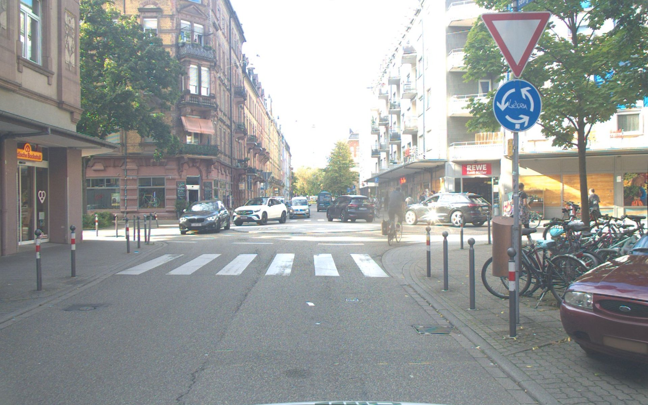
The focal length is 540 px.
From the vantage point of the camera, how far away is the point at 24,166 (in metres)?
15.9

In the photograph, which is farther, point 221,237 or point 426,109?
point 426,109

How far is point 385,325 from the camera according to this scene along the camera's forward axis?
6.75m

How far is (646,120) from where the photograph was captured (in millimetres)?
29759

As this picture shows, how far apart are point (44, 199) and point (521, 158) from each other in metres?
24.1

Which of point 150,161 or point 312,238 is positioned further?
point 150,161

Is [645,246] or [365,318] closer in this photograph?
[645,246]

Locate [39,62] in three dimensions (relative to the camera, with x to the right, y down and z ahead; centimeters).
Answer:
(-855, -384, 1608)

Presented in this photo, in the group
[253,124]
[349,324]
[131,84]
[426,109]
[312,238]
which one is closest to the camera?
[349,324]

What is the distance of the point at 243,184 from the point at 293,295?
4838 cm

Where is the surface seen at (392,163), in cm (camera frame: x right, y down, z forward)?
(584, -315, 5019)

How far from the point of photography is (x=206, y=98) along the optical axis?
133ft

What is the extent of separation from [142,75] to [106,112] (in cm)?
303

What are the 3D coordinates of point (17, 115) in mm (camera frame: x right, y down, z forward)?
(-6865, -1742, 11978)

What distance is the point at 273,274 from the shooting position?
1096 cm

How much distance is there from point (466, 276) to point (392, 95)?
46683 mm

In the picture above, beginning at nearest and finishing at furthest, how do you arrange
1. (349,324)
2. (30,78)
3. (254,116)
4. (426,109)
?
1. (349,324)
2. (30,78)
3. (426,109)
4. (254,116)

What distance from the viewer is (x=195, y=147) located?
39.9 metres

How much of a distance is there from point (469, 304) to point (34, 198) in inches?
543

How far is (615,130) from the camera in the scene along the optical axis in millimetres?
30355

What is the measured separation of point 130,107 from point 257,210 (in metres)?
9.61

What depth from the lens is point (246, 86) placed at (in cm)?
6516

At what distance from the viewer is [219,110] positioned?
45.2 meters
